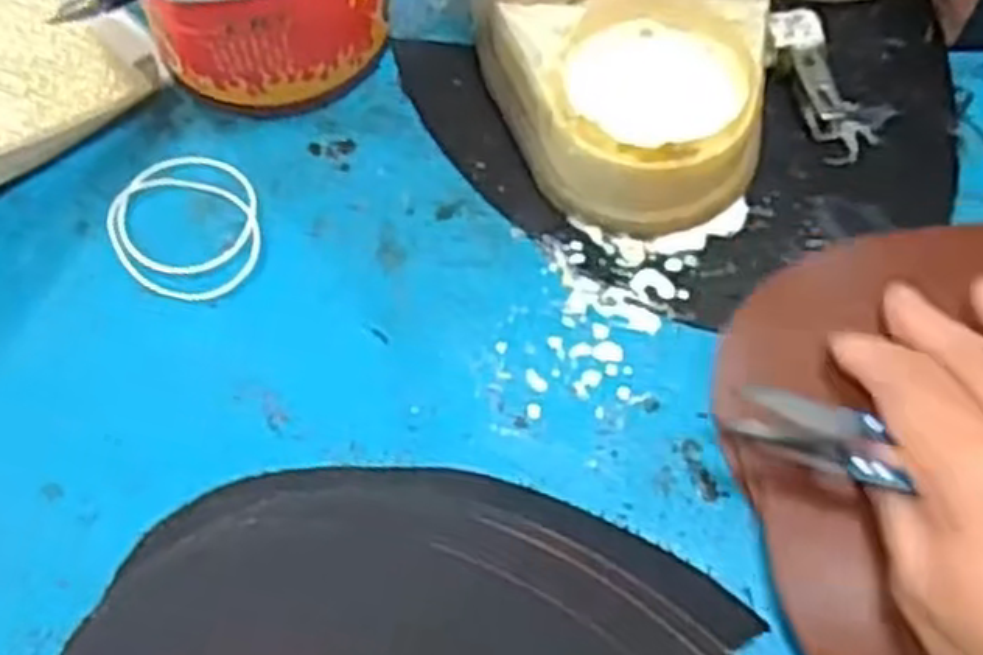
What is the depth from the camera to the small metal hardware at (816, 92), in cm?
42.6
